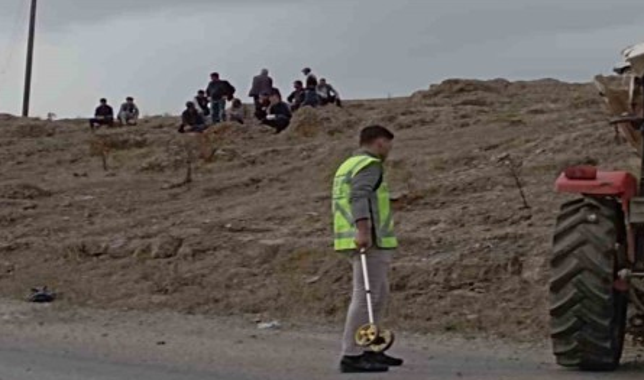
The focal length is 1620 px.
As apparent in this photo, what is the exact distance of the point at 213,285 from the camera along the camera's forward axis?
18.1 m

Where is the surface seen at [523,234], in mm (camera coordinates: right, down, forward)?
(2128, 475, 17153)

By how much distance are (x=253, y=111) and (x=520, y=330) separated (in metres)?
20.4

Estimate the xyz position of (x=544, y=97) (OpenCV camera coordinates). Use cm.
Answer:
(423, -176, 3079)

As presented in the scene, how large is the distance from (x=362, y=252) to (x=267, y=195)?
37.3 ft

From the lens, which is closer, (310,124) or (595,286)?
(595,286)

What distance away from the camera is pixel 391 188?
70.5ft

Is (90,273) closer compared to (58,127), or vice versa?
(90,273)

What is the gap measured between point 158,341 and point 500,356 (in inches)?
124

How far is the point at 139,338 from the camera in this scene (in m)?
14.6

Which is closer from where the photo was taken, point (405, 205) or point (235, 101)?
point (405, 205)

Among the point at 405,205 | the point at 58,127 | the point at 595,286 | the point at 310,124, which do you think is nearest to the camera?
the point at 595,286

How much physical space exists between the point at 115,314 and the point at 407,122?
12868mm

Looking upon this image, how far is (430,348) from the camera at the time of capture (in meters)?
13.6

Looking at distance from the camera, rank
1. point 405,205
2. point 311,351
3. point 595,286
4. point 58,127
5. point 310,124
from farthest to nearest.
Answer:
point 58,127, point 310,124, point 405,205, point 311,351, point 595,286

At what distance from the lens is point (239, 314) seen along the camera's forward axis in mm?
16841

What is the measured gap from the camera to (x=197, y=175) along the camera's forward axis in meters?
27.1

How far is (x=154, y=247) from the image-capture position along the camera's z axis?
19.8 metres

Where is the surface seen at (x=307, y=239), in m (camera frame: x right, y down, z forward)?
(-0.17, 0.58, 19.09)

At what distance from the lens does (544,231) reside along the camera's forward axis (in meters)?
17.1

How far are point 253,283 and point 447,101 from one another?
14293mm

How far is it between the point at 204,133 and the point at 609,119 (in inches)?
731

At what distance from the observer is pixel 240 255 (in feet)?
62.4
